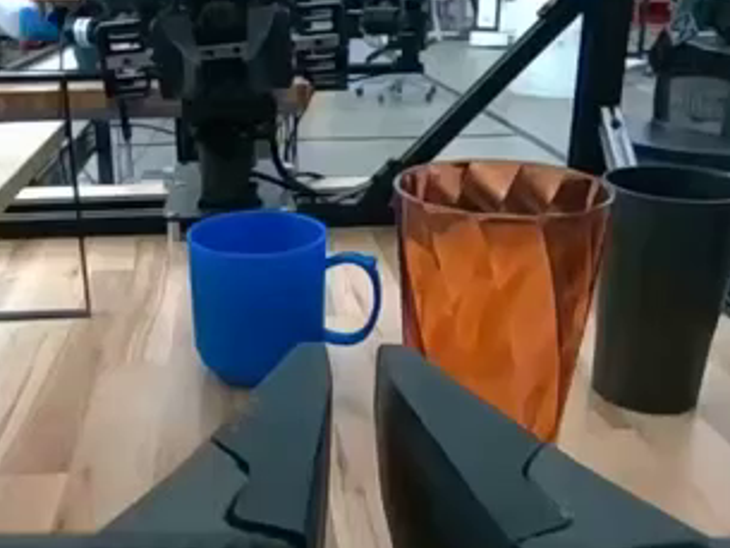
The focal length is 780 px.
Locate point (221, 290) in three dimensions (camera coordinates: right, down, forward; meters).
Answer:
(-0.087, 0.010, 0.462)

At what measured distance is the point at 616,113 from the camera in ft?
2.63

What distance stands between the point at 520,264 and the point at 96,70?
1753mm

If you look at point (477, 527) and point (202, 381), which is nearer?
point (477, 527)

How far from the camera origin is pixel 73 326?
0.57 m

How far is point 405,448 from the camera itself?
0.289 ft

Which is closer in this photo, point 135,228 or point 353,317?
point 353,317

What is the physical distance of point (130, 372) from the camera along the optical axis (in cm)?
50.9

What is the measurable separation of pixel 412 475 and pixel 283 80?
22.11 inches

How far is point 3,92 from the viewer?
175.6cm

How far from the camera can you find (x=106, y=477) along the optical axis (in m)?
0.40

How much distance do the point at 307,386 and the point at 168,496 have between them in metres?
0.03

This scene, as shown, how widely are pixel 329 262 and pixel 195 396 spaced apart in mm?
120

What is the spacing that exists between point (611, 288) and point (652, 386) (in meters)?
0.06

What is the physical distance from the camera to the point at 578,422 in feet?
1.54

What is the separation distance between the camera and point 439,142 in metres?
0.79

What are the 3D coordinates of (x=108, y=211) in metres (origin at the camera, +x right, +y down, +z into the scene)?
(-0.267, -0.064, 0.782)

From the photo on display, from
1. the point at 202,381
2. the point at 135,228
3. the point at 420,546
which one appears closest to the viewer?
the point at 420,546

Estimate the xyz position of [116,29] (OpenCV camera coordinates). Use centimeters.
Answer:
(-59.6, -58.3, 178.4)

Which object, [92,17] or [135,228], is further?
[92,17]

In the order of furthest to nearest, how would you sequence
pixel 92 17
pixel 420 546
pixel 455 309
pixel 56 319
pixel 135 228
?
1. pixel 92 17
2. pixel 135 228
3. pixel 56 319
4. pixel 455 309
5. pixel 420 546

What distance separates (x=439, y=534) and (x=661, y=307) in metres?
0.42

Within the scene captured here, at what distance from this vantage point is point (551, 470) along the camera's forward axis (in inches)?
2.82
